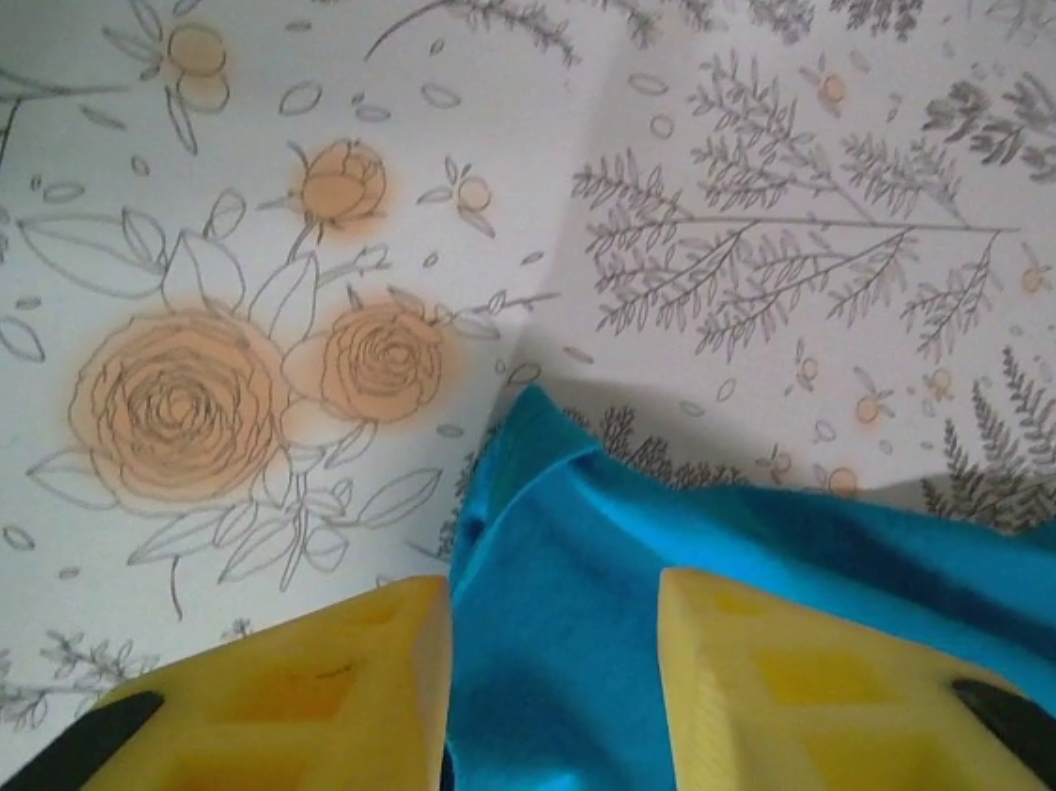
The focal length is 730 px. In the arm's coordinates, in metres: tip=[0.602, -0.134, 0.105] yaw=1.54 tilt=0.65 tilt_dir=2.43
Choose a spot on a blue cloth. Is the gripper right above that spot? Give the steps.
Blue cloth: pixel (566, 536)
Spot straight below the gripper: (404, 509)
Offset right in the picture ≈ 0.036 m
Offset up in the picture ≈ -0.008 m
Picture right, in the arm's axes = (cos(yaw), sin(yaw)) = (cos(1.54), sin(1.54)) = (0.031, 1.000)
Picture up, in the arm's axes = (-sin(yaw), cos(yaw)) = (-1.000, 0.031)
Move = offset right * picture right + offset up * picture up = 0.036 * (0.031, 1.000) + (-0.008) * (-1.000, 0.031) = (0.009, 0.036) m
Goal = tip + move = (0.602, -0.134) + (0.009, 0.036) = (0.611, -0.098) m
Length of the move = sqrt(0.009^2 + 0.036^2) = 0.037 m
Lined up (within 0.02 m)? 0.037 >= 0.02, so no
